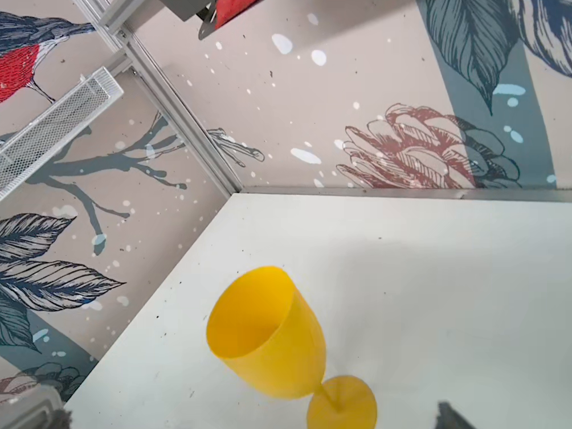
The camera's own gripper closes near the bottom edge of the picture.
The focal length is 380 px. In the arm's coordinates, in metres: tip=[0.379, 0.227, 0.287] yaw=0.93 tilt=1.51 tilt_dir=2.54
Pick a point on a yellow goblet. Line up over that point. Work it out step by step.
Yellow goblet: pixel (283, 372)
Spot straight below the gripper: below the picture
Gap right in the picture: about -0.057 m
Gap up in the picture: about 0.131 m
Picture right, in the arm's axes = (cos(yaw), sin(yaw)) = (cos(0.93), sin(0.93)) = (0.598, 0.802)
Picture up, in the arm's axes = (-sin(yaw), cos(yaw)) = (-0.802, 0.598)
Move = gap right * picture right + gap up * picture up = -0.057 * (0.598, 0.802) + 0.131 * (-0.802, 0.598) = (-0.139, 0.033) m
New position = tip + move = (0.379, 0.227) + (-0.139, 0.033) = (0.240, 0.260) m
Distance to move = sqrt((-0.139)^2 + 0.033^2) = 0.143 m
Lined up before the move (within 0.02 m)? 0.143 >= 0.02, so no
